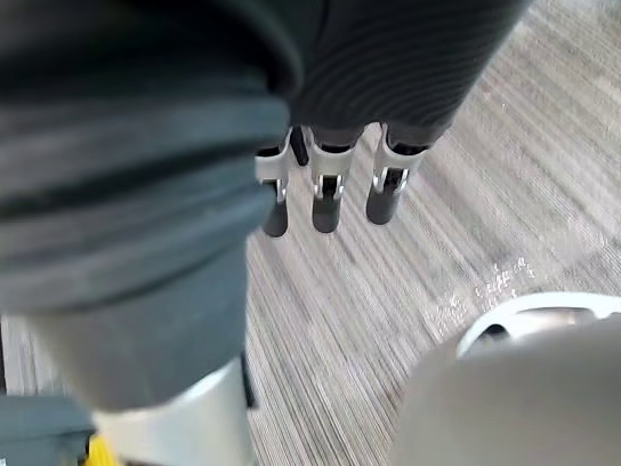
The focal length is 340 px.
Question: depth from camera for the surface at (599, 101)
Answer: I'd say 54.5 centimetres.

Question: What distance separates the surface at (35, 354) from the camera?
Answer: I'd say 76.7 centimetres.

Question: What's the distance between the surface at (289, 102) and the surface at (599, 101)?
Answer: 67.3 centimetres or so.

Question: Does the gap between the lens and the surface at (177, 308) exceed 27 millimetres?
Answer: yes

